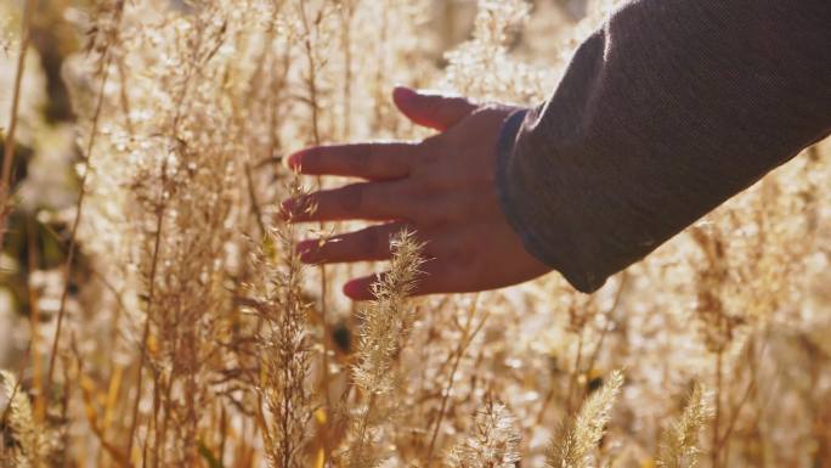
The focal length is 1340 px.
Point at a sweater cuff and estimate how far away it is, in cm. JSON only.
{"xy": [523, 213], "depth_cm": 74.5}
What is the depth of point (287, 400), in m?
0.62
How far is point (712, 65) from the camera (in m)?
0.67
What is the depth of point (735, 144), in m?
0.68
